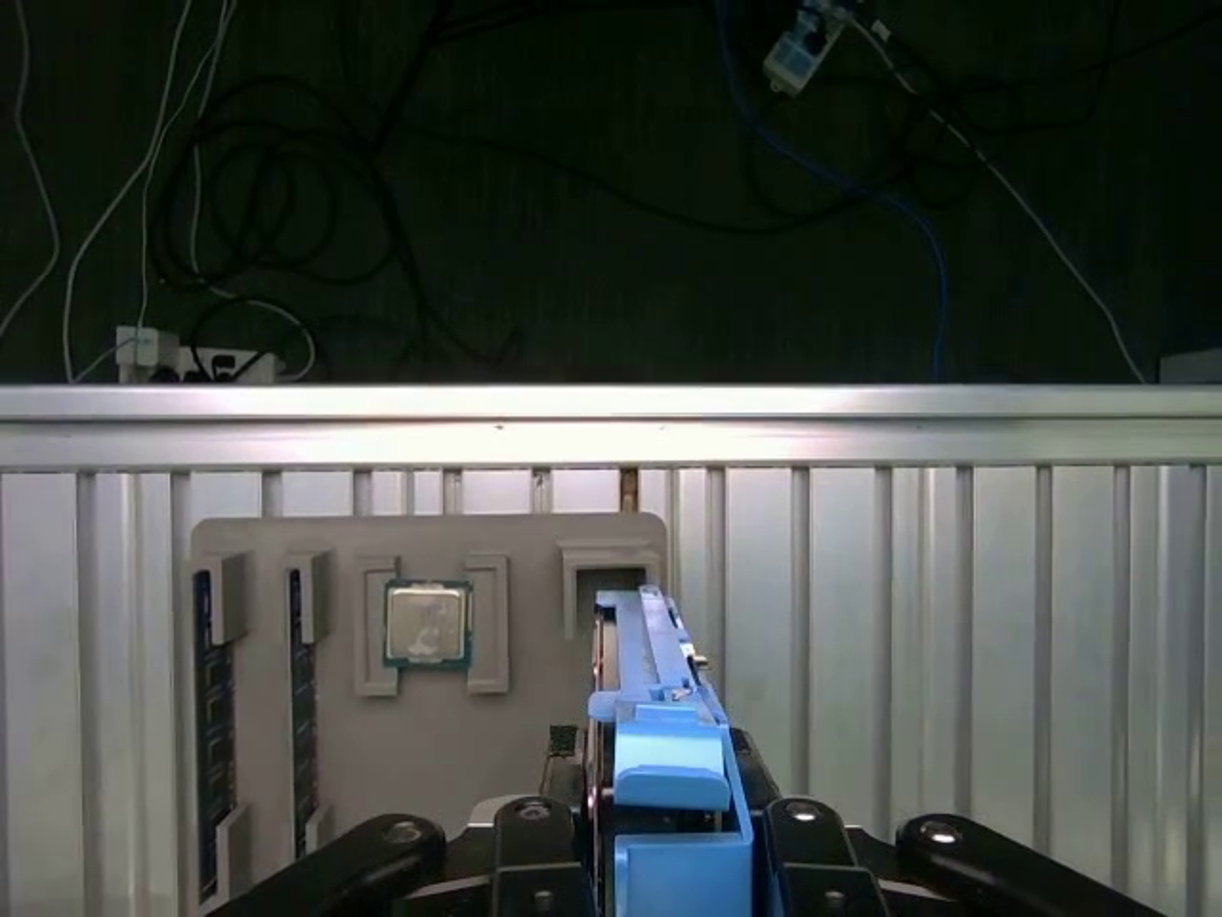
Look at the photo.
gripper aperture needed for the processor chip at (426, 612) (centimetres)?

About 3.4 centimetres, judging by the image.

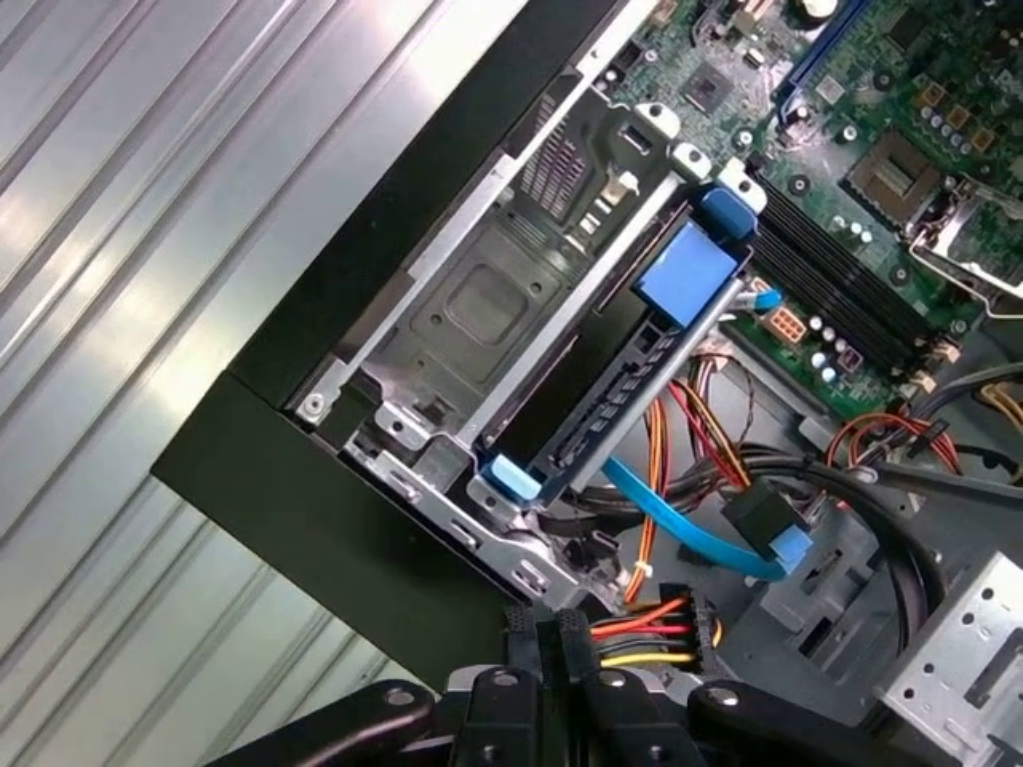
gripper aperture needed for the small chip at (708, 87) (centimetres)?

About 2.2 centimetres, judging by the image.

